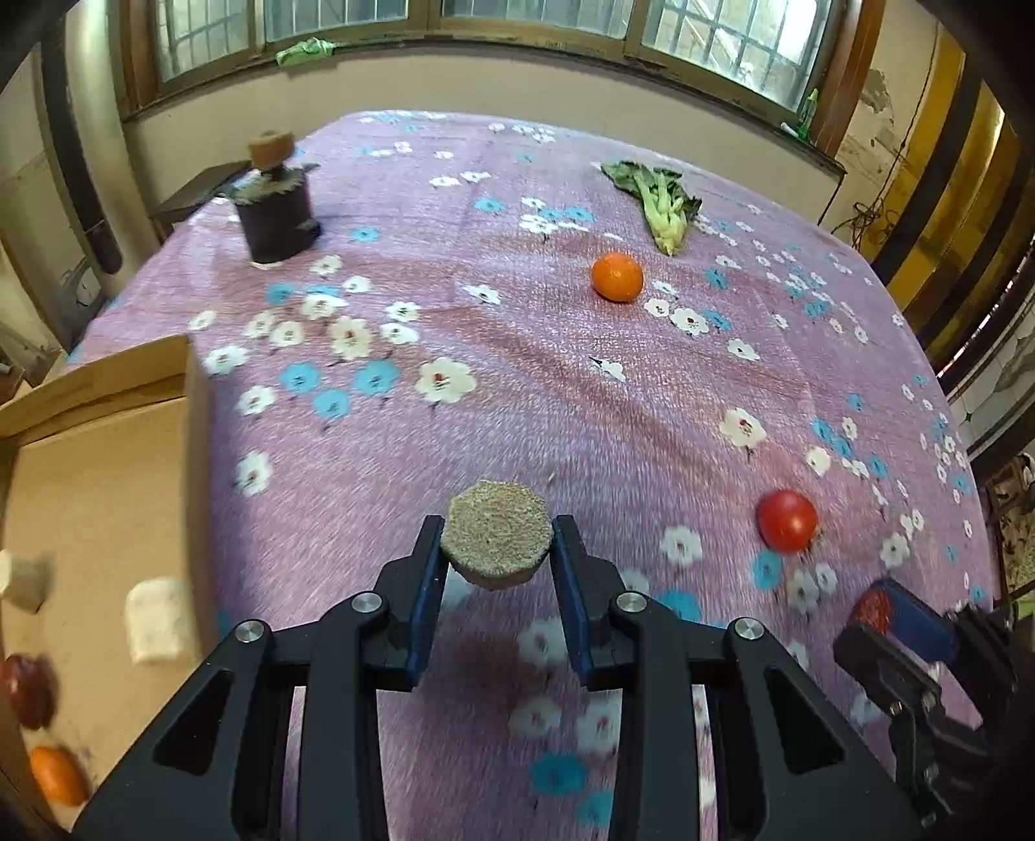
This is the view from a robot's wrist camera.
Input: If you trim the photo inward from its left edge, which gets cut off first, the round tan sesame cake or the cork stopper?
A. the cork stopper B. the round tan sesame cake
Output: A. the cork stopper
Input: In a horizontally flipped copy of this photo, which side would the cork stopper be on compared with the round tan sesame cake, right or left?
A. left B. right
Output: B. right
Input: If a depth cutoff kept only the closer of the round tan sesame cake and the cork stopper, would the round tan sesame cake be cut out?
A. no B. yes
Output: A. no
